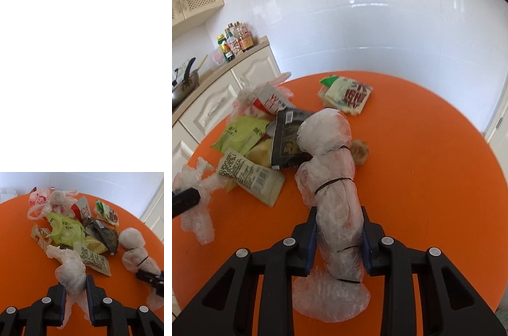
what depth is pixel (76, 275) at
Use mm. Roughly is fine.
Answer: Roughly 103 mm.
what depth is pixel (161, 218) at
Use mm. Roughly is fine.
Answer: Roughly 1132 mm.
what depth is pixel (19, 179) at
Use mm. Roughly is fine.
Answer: Roughly 734 mm.
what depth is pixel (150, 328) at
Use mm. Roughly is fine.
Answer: Roughly 52 mm.
